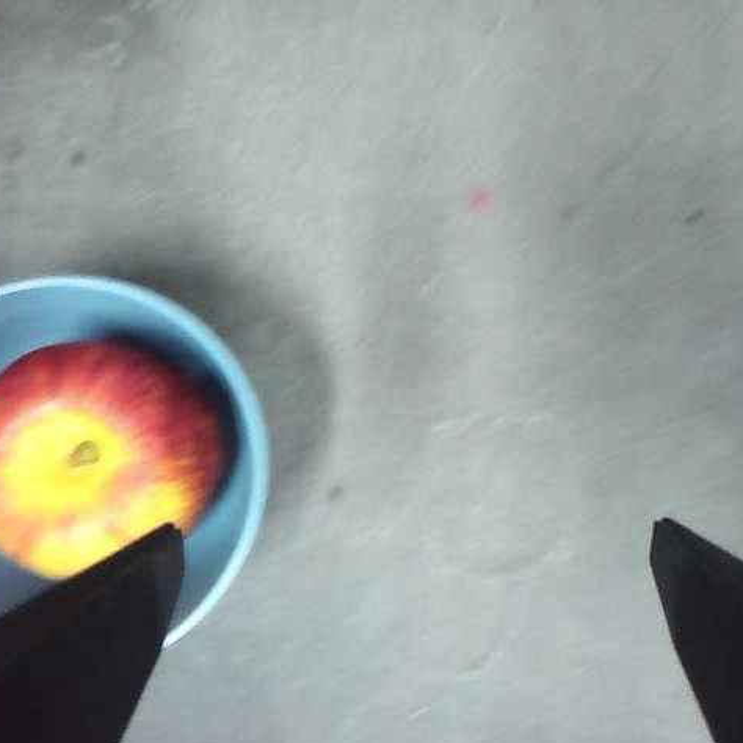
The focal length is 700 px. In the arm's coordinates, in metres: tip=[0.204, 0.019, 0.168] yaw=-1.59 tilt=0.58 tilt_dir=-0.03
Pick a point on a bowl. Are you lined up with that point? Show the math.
Bowl: pixel (242, 455)
Spot straight below the gripper: (414, 534)
Gap right in the image ≈ -0.059 m
Gap up in the image ≈ 0.026 m
Image right, in the arm's axes = (cos(yaw), sin(yaw)) = (cos(-1.59), sin(-1.59)) = (-0.019, -1.000)
Image up, in the arm's axes = (-sin(yaw), cos(yaw)) = (1.000, -0.019)
Move = gap right · image right + gap up · image up = -0.059 · (-0.019, -1.000) + 0.026 · (1.000, -0.019) = (0.027, 0.059) m
Target = tip + move = (0.204, 0.019) + (0.027, 0.059) = (0.231, 0.078) m
Distance to move = √(0.027² + 0.059²) = 0.065 m
Lined up (within 0.02 m)? 0.065 ≥ 0.02, so no
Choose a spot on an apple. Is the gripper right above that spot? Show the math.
Apple: pixel (85, 455)
Spot straight below the gripper: (414, 534)
Gap right in the image ≈ -0.095 m
Gap up in the image ≈ 0.022 m
Image right, in the arm's axes = (cos(yaw), sin(yaw)) = (cos(-1.59), sin(-1.59)) = (-0.019, -1.000)
Image up, in the arm's axes = (-sin(yaw), cos(yaw)) = (1.000, -0.019)
Move = gap right · image right + gap up · image up = -0.095 · (-0.019, -1.000) + 0.022 · (1.000, -0.019) = (0.024, 0.095) m
Target = tip + move = (0.204, 0.019) + (0.024, 0.095) = (0.228, 0.114) m
Distance to move = √(0.024² + 0.095²) = 0.098 m
Lined up (within 0.02 m)? 0.098 ≥ 0.02, so no
